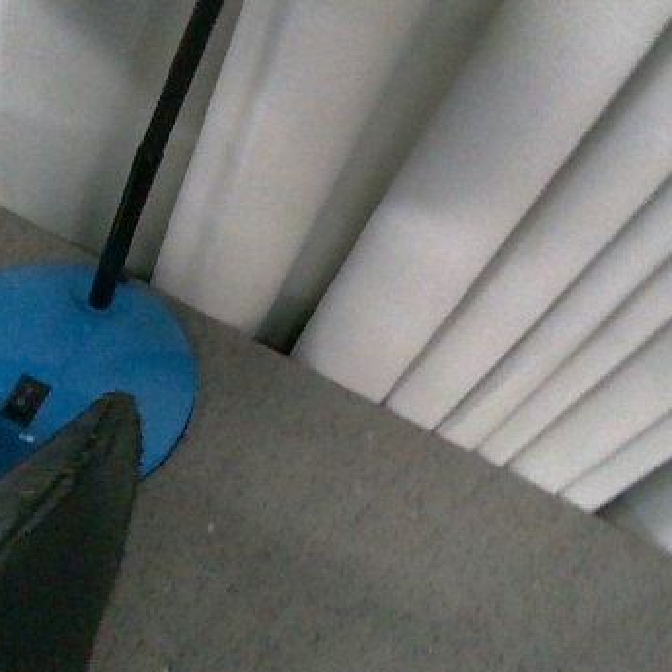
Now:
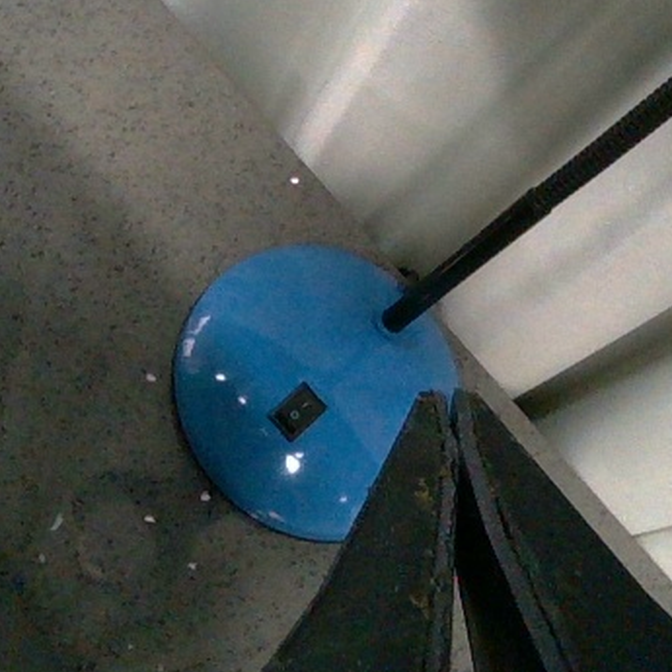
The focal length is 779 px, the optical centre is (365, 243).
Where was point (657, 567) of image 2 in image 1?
[404, 421]
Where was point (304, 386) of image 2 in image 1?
[24, 376]
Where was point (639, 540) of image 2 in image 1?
[387, 405]
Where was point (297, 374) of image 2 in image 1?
[19, 372]
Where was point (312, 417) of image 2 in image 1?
[39, 399]
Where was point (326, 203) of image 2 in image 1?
[20, 227]
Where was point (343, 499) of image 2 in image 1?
hidden
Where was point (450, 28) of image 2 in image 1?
[49, 38]
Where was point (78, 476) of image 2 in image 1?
out of view
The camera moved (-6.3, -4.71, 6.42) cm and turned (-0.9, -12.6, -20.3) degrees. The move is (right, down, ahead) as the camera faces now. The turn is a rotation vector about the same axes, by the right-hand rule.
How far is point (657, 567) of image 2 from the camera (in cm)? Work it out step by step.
Match in image 1: (404, 421)
Lens distortion: small
Without the rotation = (404, 421) rotated by (0.9, 12.6, 20.3) degrees = (511, 446)
Disparity in x = 511 - 657 = -146 px
Pixels from centre = 511 - 365 = 146 px
Depth = (focal length * move right - pixels from centre * move ahead) / disparity = (779 * (-6.3) - 146 * 6.42) / (-146) = (-4907.7 - 937.32) / (-146) = -5845.02 / (-146) = 40.0 cm
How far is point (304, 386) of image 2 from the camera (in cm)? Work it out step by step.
Match in image 1: (24, 376)
Lens distortion: small
Without the rotation = (24, 376) rotated by (0.9, 12.6, 20.3) degrees = (190, 266)
Disparity in y = 266 - 386 = -120 px
Pixels from centre = 266 - 243 = 23 px
Depth = (focal length * move down - pixels from centre * move ahead) / disparity = (779 * (-4.71) - 23 * 6.42) / (-120) = (-3669.09 - 147.66) / (-120) = -3816.75 / (-120) = 31.8 cm
